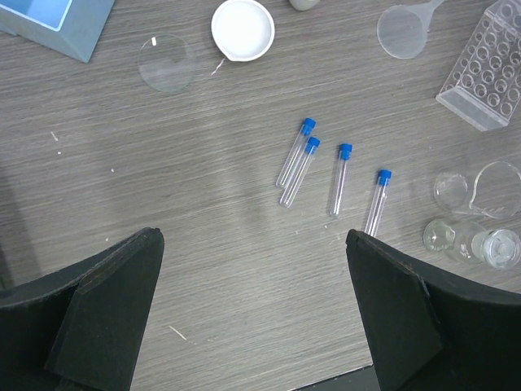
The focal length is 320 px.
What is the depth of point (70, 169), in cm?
33.0
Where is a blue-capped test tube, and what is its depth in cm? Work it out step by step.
Location: (308, 125)
Edge pixels: (279, 187), (311, 119)
Span in pixels = sqrt((311 - 279)^2 + (187 - 119)^2) = 75 px
Actual span ≈ 8.3 cm
Depth = focal length * actual span / span in pixels = 320 * 8.3 / 75 = 35.4 cm
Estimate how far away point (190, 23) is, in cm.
34.4
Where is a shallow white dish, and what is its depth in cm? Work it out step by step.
Location: (242, 26)
Edge pixels: (212, 30), (274, 30)
Span in pixels = 274 - 212 = 62 px
Actual span ≈ 6.5 cm
Depth = focal length * actual span / span in pixels = 320 * 6.5 / 62 = 33.5 cm
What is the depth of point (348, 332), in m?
0.370
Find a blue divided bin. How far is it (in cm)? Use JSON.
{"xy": [67, 26], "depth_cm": 27.3}
